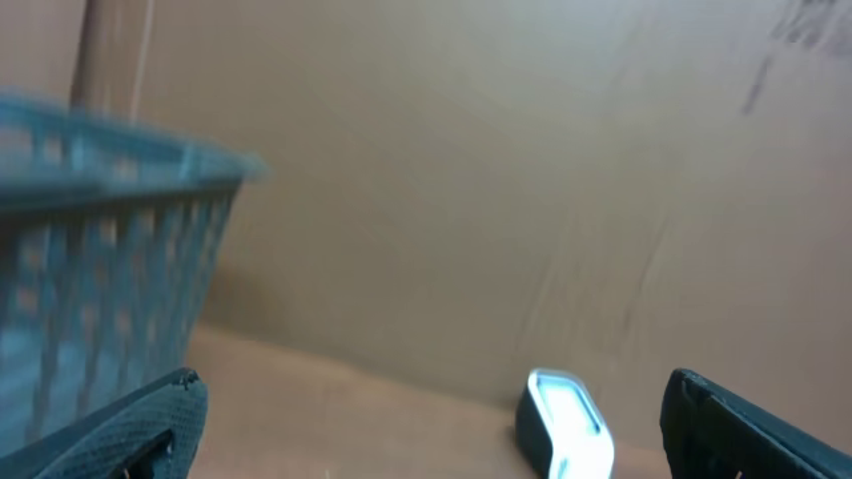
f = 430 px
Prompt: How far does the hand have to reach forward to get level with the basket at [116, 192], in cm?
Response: The basket at [116, 192]: 13.9 centimetres.

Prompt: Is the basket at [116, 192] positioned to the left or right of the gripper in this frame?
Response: The answer is left.

